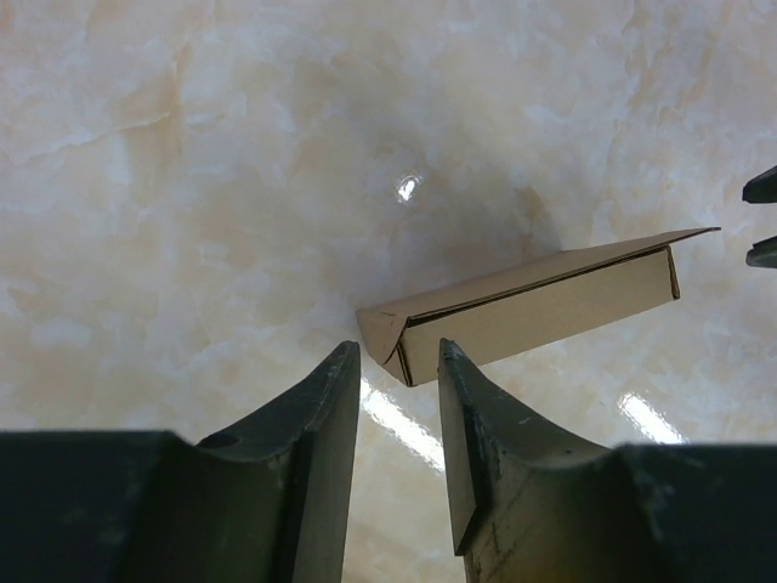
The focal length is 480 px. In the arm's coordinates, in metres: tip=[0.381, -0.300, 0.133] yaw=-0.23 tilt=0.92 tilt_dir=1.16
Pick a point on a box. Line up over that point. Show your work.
Box: pixel (503, 315)
Going straight down, the gripper lands at: (355, 333)
Gap right in the picture ≈ 0.049 m
Gap up in the picture ≈ 0.010 m
Picture right, in the arm's axes = (cos(yaw), sin(yaw)) = (cos(-0.23), sin(-0.23)) = (0.974, -0.228)
Picture up, in the arm's axes = (-sin(yaw), cos(yaw)) = (0.228, 0.974)
Move = gap right * picture right + gap up * picture up = 0.049 * (0.974, -0.228) + 0.010 * (0.228, 0.974) = (0.050, -0.001) m
Goal = tip + move = (0.381, -0.300) + (0.050, -0.001) = (0.431, -0.301) m
Distance to move = sqrt(0.050^2 + (-0.001)^2) = 0.050 m
Lined up before moving (within 0.02 m)? 0.050 >= 0.02, so no
